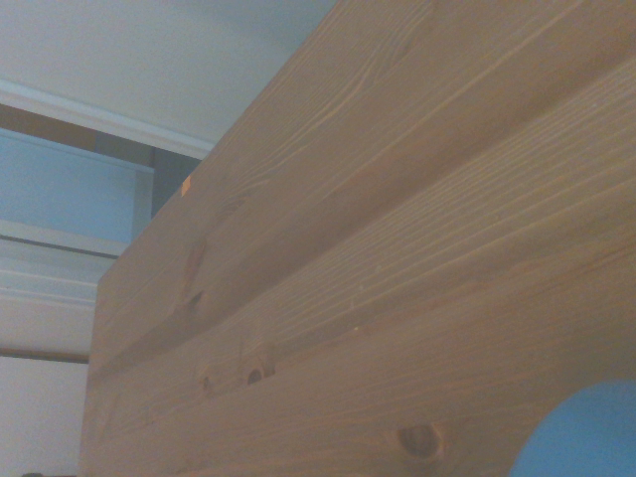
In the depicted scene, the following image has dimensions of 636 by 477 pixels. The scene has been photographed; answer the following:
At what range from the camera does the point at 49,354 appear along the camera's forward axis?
5.759 feet

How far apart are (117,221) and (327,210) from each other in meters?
3.12

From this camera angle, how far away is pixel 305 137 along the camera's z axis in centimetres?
38.8

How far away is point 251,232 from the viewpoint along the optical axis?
1.411 ft

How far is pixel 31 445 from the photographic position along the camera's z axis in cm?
159.9

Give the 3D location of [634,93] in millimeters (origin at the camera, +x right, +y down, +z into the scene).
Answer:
(105, -50, 199)

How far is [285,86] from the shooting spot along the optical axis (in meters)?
0.43

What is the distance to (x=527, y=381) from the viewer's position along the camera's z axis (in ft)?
0.70

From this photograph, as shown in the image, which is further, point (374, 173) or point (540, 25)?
point (374, 173)

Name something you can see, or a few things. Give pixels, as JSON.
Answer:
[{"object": "mug", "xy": [581, 432]}]

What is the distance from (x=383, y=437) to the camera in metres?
0.27

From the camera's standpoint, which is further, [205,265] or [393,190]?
[205,265]

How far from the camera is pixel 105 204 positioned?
10.822 ft

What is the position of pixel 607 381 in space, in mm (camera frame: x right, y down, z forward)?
(90, 42, 188)

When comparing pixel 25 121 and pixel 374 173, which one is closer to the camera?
pixel 374 173

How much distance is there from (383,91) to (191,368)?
27.2 cm

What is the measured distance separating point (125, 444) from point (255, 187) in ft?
0.99

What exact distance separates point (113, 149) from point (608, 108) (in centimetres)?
354.2
